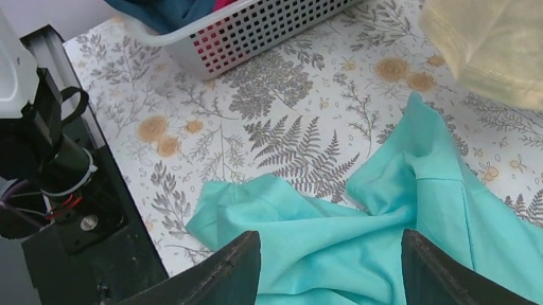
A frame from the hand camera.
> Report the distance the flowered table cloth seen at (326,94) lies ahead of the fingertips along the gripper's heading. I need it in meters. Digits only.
0.326
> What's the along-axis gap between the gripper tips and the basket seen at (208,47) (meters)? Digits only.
0.343
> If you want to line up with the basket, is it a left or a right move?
left
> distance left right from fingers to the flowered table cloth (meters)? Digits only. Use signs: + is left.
+0.010
